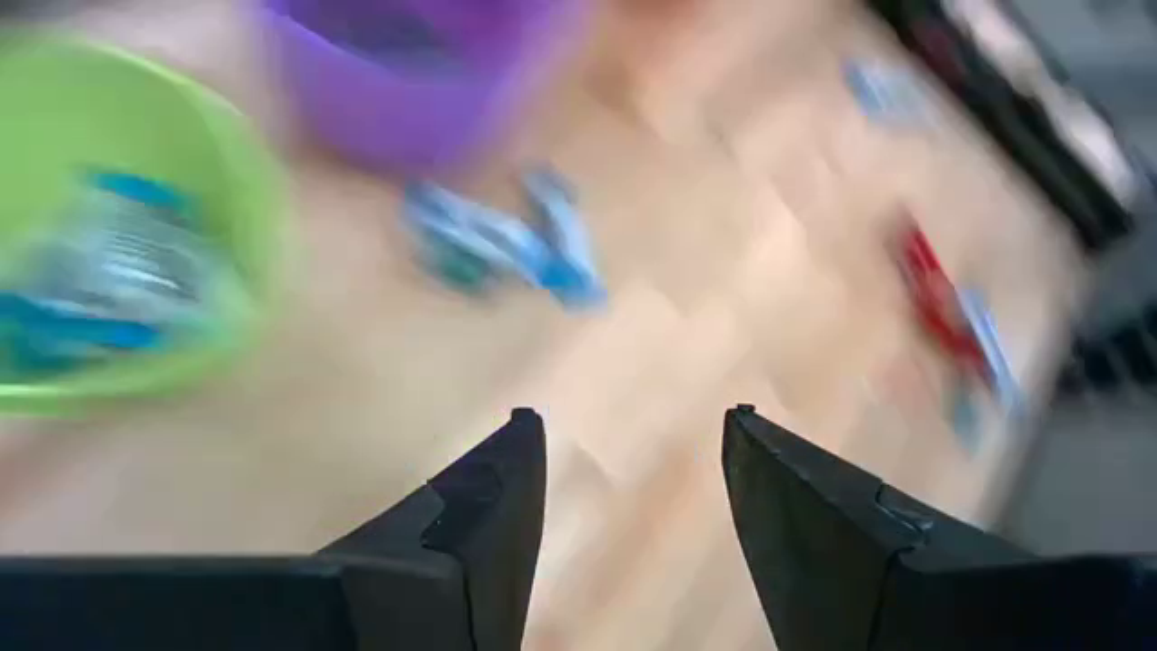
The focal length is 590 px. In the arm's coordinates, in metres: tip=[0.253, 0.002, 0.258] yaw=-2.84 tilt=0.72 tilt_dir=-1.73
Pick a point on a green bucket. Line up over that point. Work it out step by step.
Green bucket: pixel (102, 111)
Going straight down, the gripper lands at: (437, 482)
Error right in the image ≈ -0.173 m
Error up in the image ≈ 0.160 m
Image right, in the arm's axes = (cos(yaw), sin(yaw)) = (cos(-2.84), sin(-2.84)) = (-0.955, -0.297)
Image up, in the arm's axes = (-sin(yaw), cos(yaw)) = (0.297, -0.955)
Move = error right · image right + error up · image up = -0.173 · (-0.955, -0.297) + 0.160 · (0.297, -0.955) = (0.213, -0.101) m
Goal = tip + move = (0.253, 0.002) + (0.213, -0.101) = (0.466, -0.099) m
Length of the move = √(0.213² + (-0.101)²) = 0.236 m
Lined up before the move (within 0.02 m)? 0.236 ≥ 0.02, so no
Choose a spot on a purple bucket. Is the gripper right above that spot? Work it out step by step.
Purple bucket: pixel (407, 89)
Going straight down, the gripper lands at: (437, 482)
Error right in the image ≈ -0.042 m
Error up in the image ≈ 0.173 m
Image right, in the arm's axes = (cos(yaw), sin(yaw)) = (cos(-2.84), sin(-2.84)) = (-0.955, -0.297)
Image up, in the arm's axes = (-sin(yaw), cos(yaw)) = (0.297, -0.955)
Move = error right · image right + error up · image up = -0.042 · (-0.955, -0.297) + 0.173 · (0.297, -0.955) = (0.091, -0.153) m
Goal = tip + move = (0.253, 0.002) + (0.091, -0.153) = (0.344, -0.151) m
Length of the move = √(0.091² + (-0.153)²) = 0.178 m
Lined up (within 0.02 m)? 0.178 ≥ 0.02, so no
